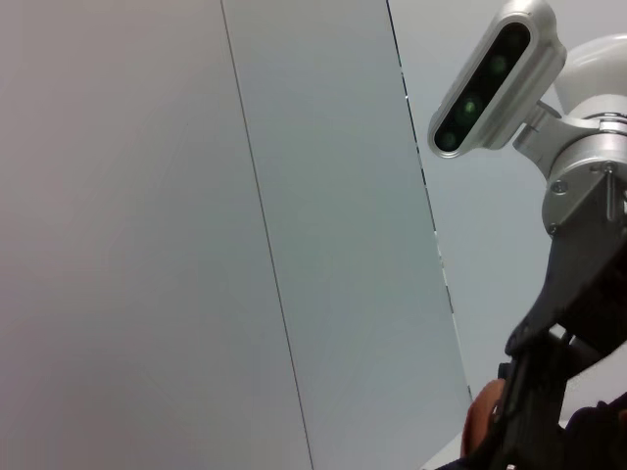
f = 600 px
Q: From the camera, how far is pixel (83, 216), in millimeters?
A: Around 462 mm.
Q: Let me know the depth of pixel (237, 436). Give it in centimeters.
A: Around 54.9 cm.
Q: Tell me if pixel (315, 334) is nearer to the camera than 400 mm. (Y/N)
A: N.
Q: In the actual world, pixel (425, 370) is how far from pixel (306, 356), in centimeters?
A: Around 27.5 cm.
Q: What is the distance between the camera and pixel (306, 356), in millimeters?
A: Around 647 mm.
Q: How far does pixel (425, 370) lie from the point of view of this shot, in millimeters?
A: Around 854 mm.
